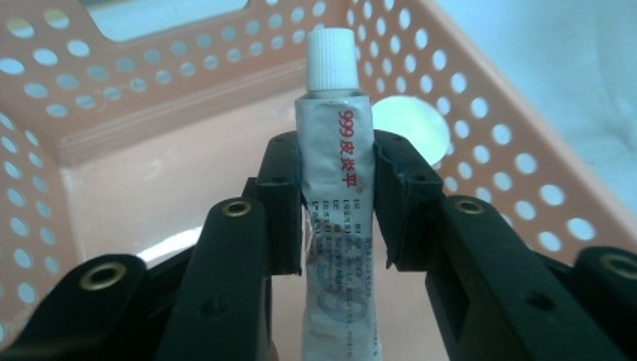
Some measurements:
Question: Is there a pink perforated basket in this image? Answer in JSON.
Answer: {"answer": true}

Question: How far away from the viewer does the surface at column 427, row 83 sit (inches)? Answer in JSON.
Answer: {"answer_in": 6.4}

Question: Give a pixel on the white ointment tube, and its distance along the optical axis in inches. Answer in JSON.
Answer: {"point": [334, 196], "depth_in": 3.8}

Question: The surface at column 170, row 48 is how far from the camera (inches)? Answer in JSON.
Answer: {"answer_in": 7.1}

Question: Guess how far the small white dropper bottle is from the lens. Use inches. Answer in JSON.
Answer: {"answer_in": null}

